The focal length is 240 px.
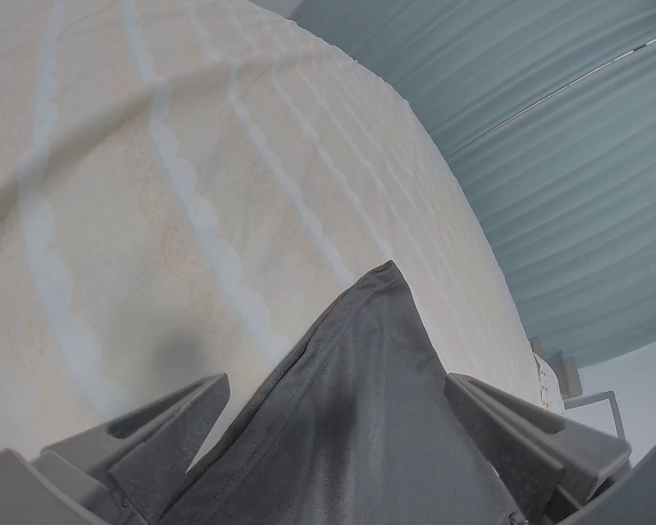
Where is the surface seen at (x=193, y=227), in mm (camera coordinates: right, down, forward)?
(-70, -18, 113)

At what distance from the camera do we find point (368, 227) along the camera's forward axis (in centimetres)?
23.1

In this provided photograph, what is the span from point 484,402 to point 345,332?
0.334ft

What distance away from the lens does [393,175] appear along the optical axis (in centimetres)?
34.1

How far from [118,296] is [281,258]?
9.0 cm

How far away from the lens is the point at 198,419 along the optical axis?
6.8 cm

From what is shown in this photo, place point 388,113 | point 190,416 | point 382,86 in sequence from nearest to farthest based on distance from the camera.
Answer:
point 190,416 → point 388,113 → point 382,86

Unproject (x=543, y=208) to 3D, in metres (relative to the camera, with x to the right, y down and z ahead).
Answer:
(1.189, -0.302, 1.000)

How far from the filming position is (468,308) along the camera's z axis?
0.364 meters

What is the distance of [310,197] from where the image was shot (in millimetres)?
188

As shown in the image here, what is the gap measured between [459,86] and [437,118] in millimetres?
225

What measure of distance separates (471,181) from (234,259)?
56.86 inches

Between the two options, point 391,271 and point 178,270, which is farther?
point 391,271

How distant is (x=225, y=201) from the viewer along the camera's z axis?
132mm

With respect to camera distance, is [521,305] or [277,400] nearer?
[277,400]

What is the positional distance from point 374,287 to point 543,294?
1631 mm

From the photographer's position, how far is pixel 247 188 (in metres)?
0.147

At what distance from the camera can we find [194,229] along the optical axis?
4.46 inches

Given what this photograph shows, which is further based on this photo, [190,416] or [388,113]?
[388,113]

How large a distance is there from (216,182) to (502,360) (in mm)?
620

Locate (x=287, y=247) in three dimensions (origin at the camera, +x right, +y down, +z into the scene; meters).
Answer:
(-0.026, -0.010, 0.151)

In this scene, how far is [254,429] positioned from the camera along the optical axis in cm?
9.6

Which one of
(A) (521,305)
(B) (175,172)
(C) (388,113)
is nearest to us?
(B) (175,172)
